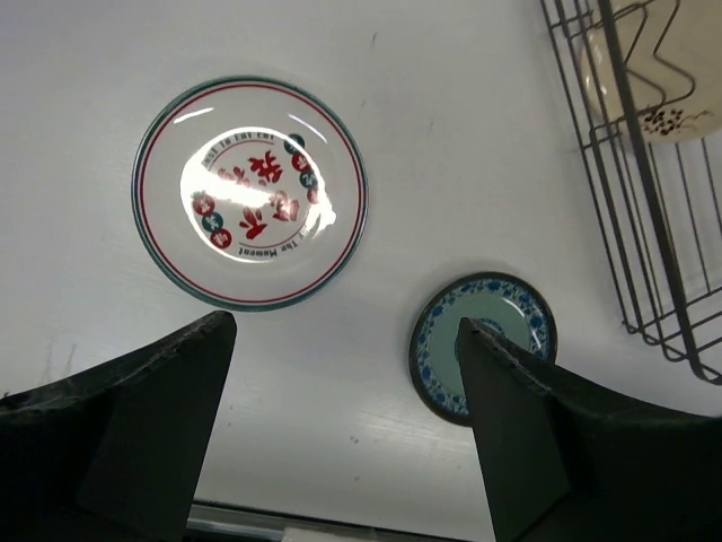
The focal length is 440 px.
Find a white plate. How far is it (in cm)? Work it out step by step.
Pixel: (249, 177)
Opposite edges: (133, 193), (366, 193)
Size in the image = 366 - 133 = 233 px
Physical size ≈ 17.9 cm
Distance = focal length · physical size / size in the image = 440 · 17.9 / 233 = 33.8 cm
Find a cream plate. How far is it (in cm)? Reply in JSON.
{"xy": [690, 47], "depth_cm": 34.7}
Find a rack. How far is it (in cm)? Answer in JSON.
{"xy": [672, 200], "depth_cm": 44.8}
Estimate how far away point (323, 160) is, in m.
0.36
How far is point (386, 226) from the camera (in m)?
0.40
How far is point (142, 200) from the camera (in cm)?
33.4
